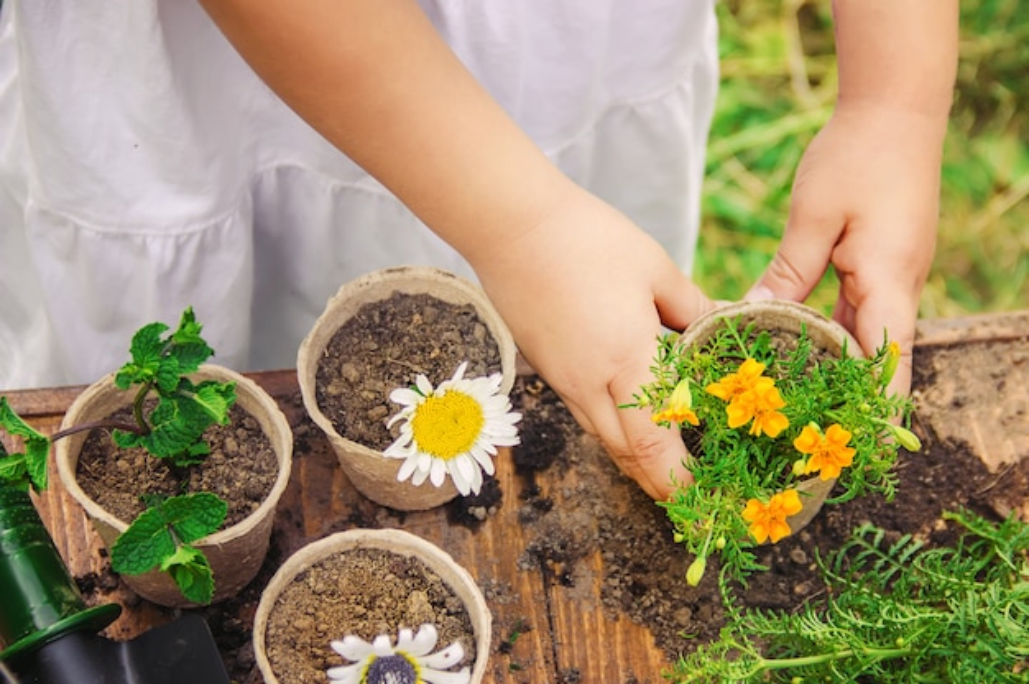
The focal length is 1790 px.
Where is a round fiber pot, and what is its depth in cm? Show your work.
Position in the image: (349, 309)
Endpoints: (360, 492), (416, 267)
Size in pixels = √((416 - 360)² + (492 - 267)²) = 232 px
Actual size ≈ 8.3 cm
Depth = focal length × actual size / size in pixels = 1790 × 8.3 / 232 = 64.0 cm
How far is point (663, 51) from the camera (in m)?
0.725
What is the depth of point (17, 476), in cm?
55.8
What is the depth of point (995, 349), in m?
0.693
